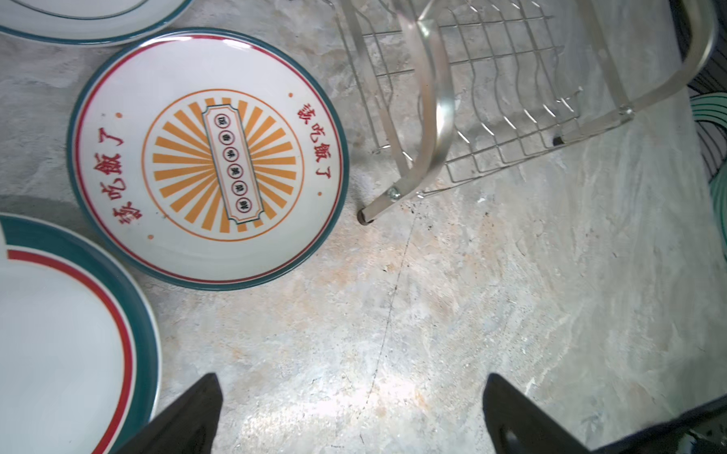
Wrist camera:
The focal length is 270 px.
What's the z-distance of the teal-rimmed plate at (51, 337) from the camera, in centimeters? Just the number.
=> 17.6
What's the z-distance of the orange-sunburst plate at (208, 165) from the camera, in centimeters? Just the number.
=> 22.3
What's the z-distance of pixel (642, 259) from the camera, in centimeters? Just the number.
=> 42.4
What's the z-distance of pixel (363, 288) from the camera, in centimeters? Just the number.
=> 26.1
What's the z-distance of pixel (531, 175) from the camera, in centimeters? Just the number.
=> 36.5
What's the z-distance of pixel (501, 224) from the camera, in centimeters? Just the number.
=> 33.4
